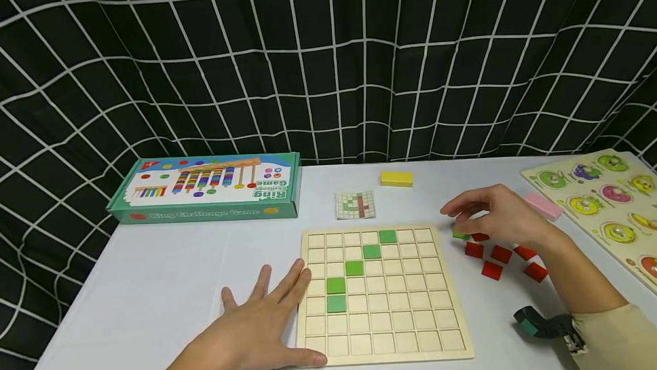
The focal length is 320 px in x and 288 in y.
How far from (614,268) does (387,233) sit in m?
0.337

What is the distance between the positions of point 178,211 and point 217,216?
66 millimetres

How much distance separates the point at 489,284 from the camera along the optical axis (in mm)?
451

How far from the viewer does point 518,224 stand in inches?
15.29

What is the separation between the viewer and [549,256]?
364 millimetres

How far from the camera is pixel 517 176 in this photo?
59.3 cm

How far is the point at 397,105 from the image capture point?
561mm

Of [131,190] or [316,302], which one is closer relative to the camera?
[316,302]

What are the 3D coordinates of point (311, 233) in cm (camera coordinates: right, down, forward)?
(-2.7, 9.1, 54.0)

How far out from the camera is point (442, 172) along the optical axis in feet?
1.998

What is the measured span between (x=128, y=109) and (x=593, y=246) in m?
0.814

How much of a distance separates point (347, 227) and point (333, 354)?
0.700ft

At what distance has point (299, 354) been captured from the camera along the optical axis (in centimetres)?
37.9

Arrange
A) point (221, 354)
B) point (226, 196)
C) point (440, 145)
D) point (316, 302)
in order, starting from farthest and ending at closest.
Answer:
point (440, 145), point (226, 196), point (316, 302), point (221, 354)

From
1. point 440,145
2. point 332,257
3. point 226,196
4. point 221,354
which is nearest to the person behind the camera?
point 221,354

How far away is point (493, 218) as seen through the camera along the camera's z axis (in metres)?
0.414

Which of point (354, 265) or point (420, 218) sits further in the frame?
point (420, 218)

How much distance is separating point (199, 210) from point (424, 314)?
1.305 feet

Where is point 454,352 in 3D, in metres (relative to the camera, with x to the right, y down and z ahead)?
(0.157, 0.231, 0.389)

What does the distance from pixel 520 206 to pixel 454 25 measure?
0.973ft

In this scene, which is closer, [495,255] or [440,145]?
[495,255]

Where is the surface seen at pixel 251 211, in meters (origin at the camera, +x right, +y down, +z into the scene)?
(-0.131, 0.051, 0.557)

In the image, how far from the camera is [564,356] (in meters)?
0.375
